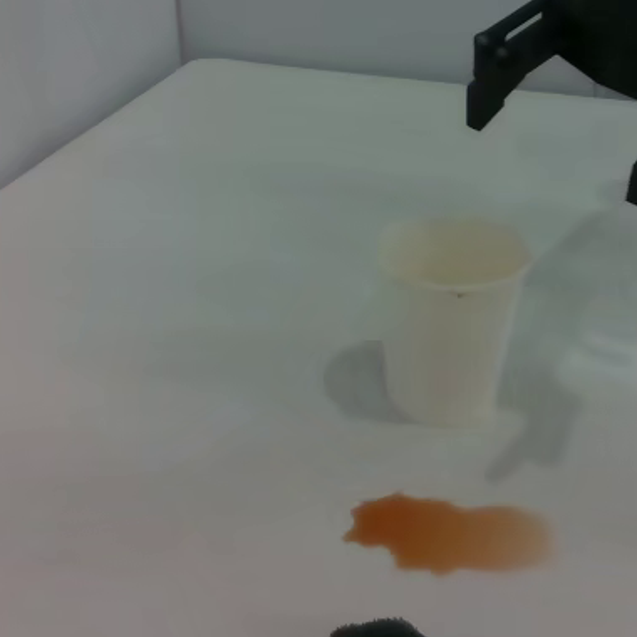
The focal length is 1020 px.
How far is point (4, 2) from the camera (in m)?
0.676
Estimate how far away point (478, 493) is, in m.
0.434
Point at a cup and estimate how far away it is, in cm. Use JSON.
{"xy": [453, 269], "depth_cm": 49.0}
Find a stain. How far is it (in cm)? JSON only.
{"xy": [438, 537], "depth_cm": 40.9}
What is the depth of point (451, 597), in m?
0.382
